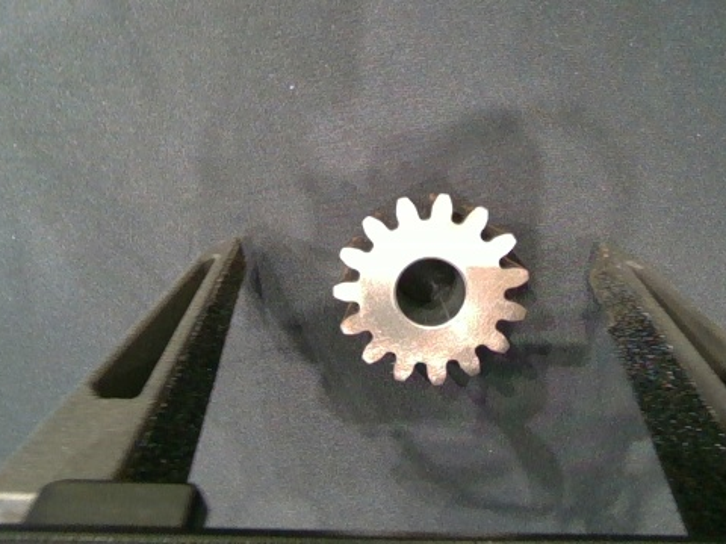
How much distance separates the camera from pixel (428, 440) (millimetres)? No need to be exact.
140 mm
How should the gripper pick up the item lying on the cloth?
Center the jaws on either side of it and close them gently on its outer edge, keeping it level.
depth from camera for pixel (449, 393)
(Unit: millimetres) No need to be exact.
138 mm
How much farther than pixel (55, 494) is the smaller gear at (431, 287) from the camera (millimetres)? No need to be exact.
70 mm
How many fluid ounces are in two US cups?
16 fluid ounces
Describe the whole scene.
A shiny metal gear lies on a plain gray-blue surface. Two dark gripper fingers reach in from the lower left and right, open on either side of it. Soft shadows fall on the surface around the gear.
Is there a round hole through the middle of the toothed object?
Yes, there is.
